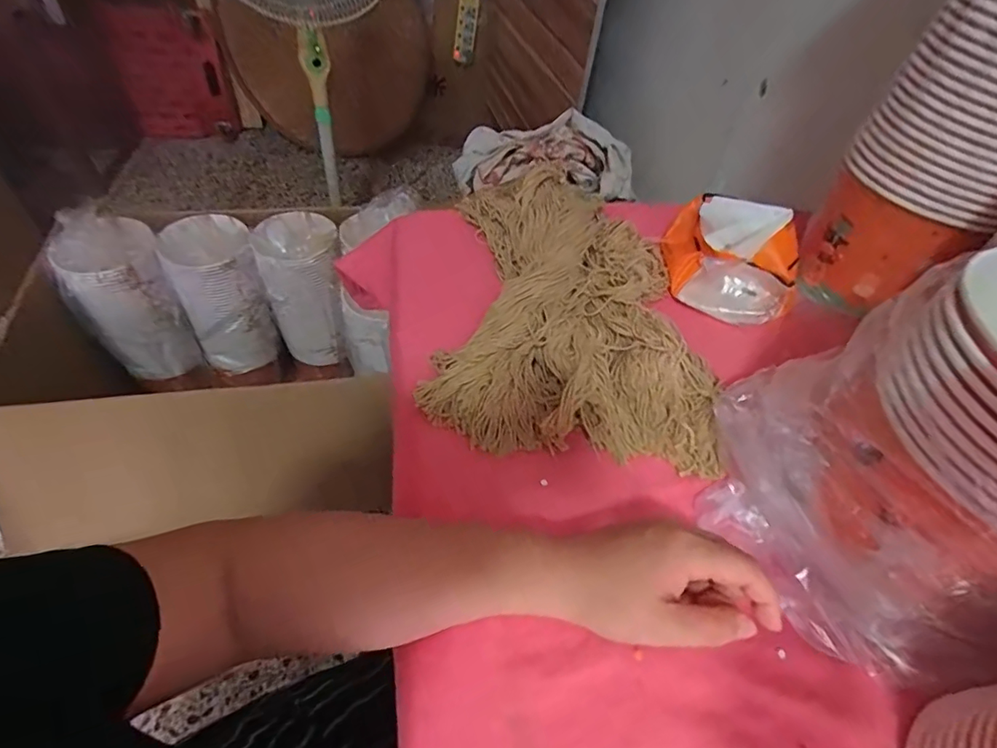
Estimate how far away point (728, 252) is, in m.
0.491
